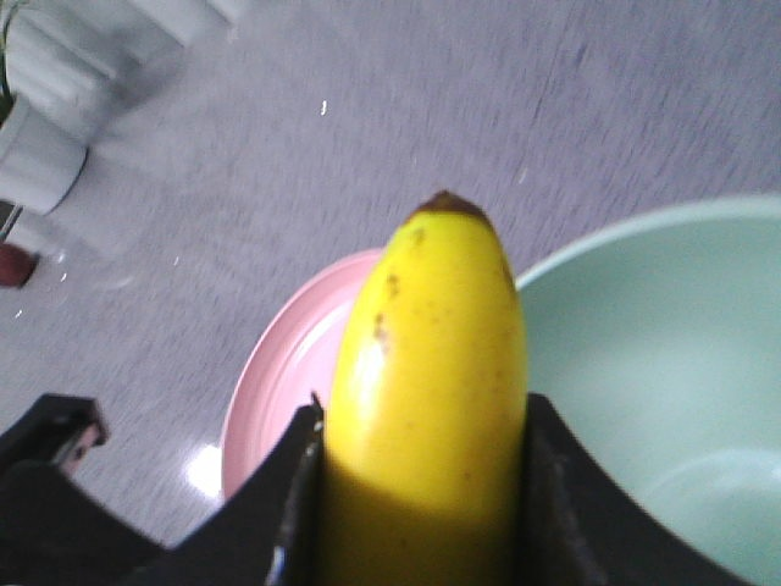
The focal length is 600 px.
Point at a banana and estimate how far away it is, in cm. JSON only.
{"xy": [427, 409], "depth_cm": 8.7}
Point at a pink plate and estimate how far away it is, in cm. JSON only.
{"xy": [291, 363], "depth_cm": 42.9}
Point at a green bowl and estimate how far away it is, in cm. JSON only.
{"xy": [654, 314], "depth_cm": 21.6}
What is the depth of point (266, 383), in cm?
43.1
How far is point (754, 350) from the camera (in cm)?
20.4
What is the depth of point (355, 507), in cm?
7.8
